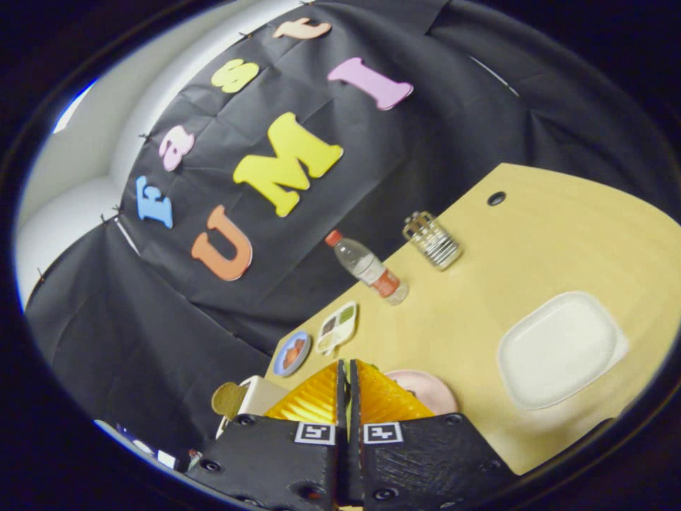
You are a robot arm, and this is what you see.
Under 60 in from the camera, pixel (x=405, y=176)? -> Yes.
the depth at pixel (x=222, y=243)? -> Approximately 37.0 in.
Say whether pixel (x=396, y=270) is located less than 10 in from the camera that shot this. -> No.
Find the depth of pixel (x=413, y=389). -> Approximately 10.6 in.
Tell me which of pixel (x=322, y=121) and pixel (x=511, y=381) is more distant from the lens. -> Pixel (x=322, y=121).
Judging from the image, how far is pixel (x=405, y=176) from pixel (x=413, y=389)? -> Approximately 28.9 in.
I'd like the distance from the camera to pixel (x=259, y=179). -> Approximately 31.7 in.
